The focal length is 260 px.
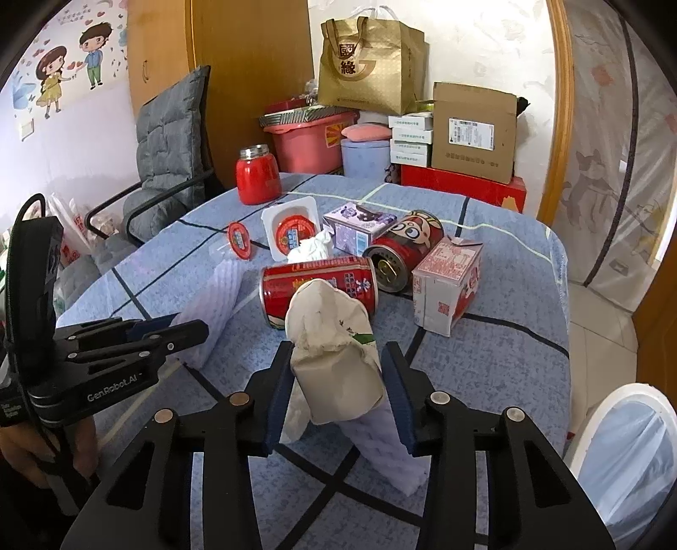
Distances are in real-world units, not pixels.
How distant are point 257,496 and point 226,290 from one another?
0.568 ft

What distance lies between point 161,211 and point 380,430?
23.23 inches

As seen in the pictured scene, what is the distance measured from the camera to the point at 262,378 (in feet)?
0.291

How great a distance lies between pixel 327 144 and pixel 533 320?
2.666ft

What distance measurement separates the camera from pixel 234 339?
7.95 inches

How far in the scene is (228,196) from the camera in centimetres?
48.5

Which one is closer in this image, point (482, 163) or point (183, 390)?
point (183, 390)

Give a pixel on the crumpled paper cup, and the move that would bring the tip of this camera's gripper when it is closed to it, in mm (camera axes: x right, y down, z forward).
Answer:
(334, 351), offset (-2, -8, -22)

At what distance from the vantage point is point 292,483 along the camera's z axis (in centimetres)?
11.5

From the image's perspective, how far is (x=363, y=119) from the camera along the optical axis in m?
0.871

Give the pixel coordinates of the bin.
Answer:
(626, 440)

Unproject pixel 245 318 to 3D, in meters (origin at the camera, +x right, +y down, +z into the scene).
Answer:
(-0.080, 0.030, 0.220)

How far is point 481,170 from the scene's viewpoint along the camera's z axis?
23.48 inches

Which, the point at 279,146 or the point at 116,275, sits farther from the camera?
the point at 279,146

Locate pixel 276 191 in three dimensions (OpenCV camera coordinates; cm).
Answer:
(-10.8, -16.9, 44.5)

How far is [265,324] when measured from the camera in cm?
21.7

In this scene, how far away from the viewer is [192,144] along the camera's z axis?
0.471 m

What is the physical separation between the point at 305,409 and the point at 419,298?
11.2 centimetres
